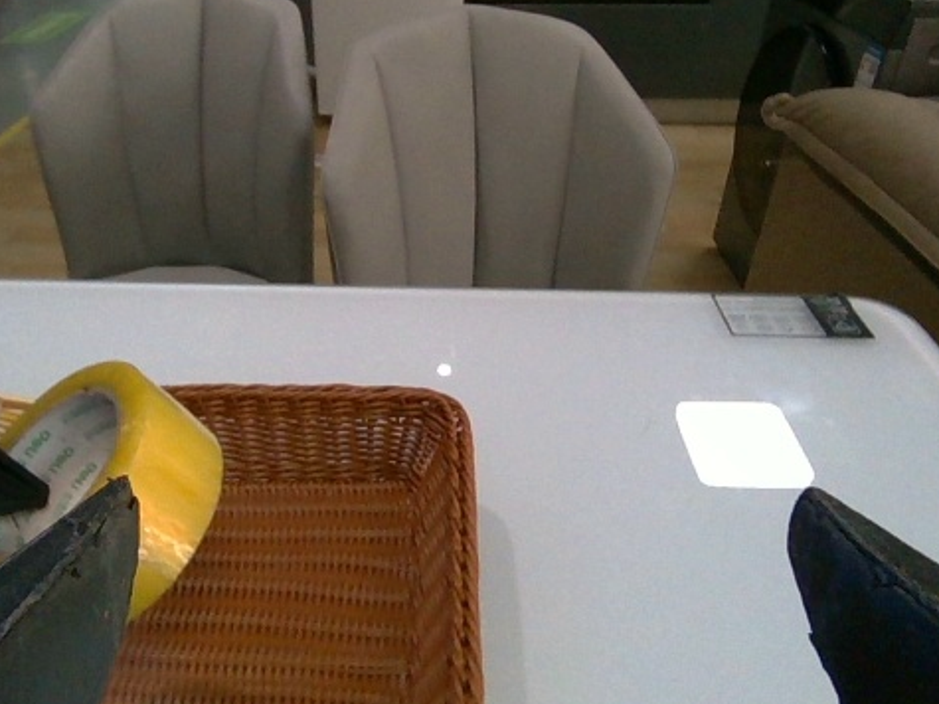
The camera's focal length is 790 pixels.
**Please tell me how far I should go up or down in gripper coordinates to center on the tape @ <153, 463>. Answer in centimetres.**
down by 14.4 cm

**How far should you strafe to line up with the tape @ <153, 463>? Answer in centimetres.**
left by 11.3 cm

